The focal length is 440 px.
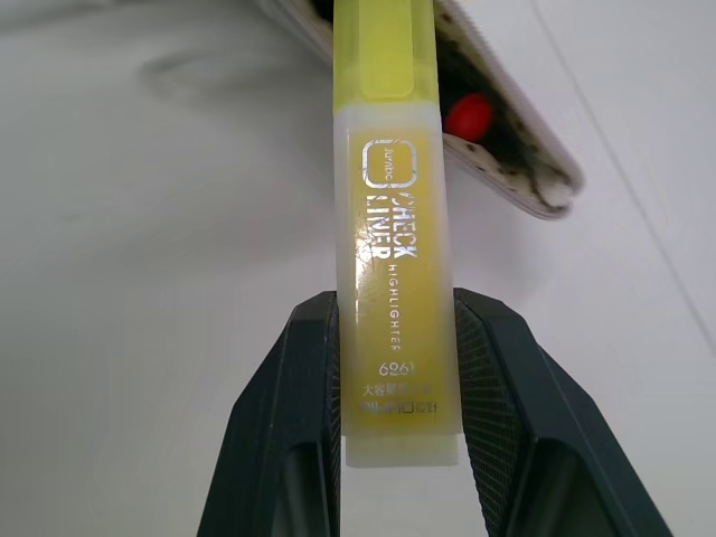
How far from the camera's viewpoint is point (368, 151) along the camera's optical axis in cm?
9.3

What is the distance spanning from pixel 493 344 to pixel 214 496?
4.6 cm

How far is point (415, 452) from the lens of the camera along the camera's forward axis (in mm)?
84

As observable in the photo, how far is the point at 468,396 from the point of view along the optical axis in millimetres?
80

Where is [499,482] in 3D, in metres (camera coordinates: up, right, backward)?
(-0.032, 0.022, -0.067)

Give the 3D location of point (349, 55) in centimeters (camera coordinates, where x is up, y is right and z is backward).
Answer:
(4.7, -0.1, -9.7)

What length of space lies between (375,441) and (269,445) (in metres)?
0.030

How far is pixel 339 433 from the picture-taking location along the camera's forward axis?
7.8 centimetres

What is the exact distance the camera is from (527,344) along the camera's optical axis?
0.071 metres

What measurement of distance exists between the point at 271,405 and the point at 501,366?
0.114ft

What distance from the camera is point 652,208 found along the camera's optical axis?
27.9cm

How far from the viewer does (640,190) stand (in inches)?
11.00

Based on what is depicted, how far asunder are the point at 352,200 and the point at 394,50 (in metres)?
0.036

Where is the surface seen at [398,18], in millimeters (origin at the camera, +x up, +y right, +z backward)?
(56, 10, -98)

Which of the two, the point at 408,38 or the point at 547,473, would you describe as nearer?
the point at 547,473

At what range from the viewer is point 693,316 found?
26.4 cm

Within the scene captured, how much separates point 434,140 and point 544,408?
0.058 meters

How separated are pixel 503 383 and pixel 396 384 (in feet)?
0.082

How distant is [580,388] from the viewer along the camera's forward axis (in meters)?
0.065

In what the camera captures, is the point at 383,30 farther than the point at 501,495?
Yes
